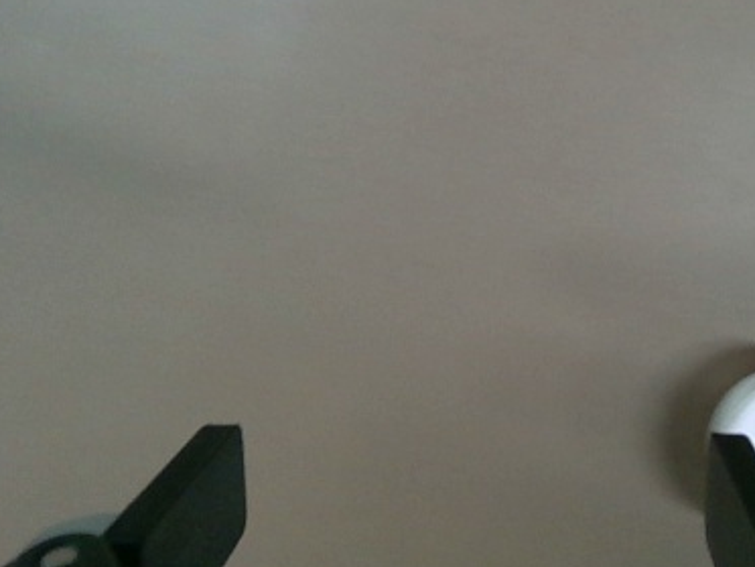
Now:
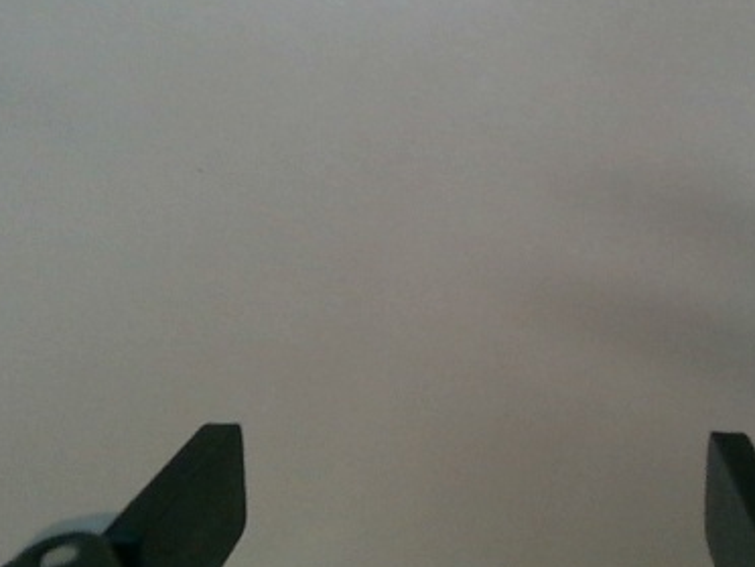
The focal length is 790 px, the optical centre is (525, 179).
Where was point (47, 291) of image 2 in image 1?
out of view
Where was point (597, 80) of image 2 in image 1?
[168, 45]
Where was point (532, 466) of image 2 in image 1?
hidden
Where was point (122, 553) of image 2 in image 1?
on the gripper
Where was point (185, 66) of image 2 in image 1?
out of view
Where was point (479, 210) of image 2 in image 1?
[10, 200]
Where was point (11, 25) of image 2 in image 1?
out of view
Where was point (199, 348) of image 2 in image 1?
out of view
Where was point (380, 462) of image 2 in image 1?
out of view
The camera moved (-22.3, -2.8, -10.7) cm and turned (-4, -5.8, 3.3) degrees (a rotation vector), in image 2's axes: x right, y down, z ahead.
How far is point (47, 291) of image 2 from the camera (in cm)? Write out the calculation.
Same point in image 1: out of view, so can't triangulate
Depth by eye ≈ 61.6 cm
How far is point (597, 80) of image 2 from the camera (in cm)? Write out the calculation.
Same point in image 1: (168, 45)
Lens distortion: small
Without the rotation = (168, 45) rotated by (4, 5.8, -3.3) degrees = (248, 12)
Disparity in x = 248 - 597 = -349 px
Pixels from centre = 248 - 525 = -277 px
Depth = (focal length × move right - pixels from centre × move ahead) / disparity = (790 × (-22.3) - (-277) × (-10.7)) / (-349) = (-17617 - 2963.9) / (-349) = -20580.9 / (-349) = 59.0 cm
